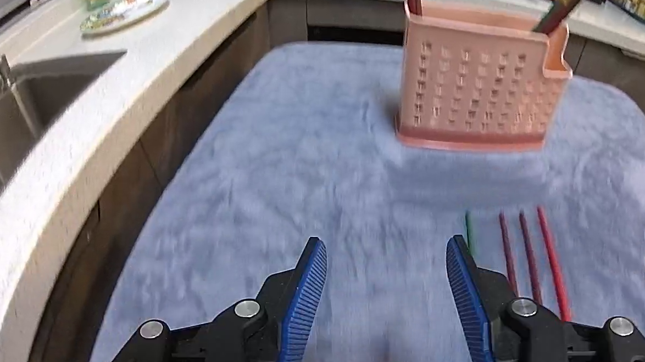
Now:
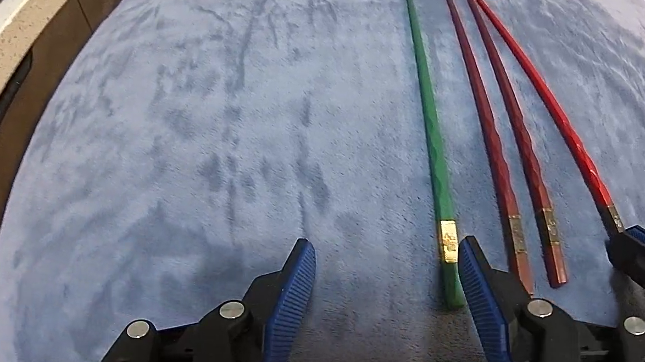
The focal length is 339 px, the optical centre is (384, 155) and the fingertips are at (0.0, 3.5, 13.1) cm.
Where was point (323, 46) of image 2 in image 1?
[397, 283]
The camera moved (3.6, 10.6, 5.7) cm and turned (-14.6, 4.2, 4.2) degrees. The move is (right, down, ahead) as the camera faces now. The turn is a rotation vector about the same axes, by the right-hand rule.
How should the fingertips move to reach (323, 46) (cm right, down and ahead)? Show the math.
In image 1: (397, 283)
Lens distortion: too large to triangulate
Estimated depth ≈ 21.4 cm
Right of the camera ≈ -4.0 cm
Down from the camera ≈ -7.2 cm
Offset = (right, down, depth) - fingertips = (-4.0, -7.2, 21.4) - (0.0, 3.5, 13.1) = (-4.0, -10.7, 8.3) cm
If I closed now, would that point be between the fingertips? no
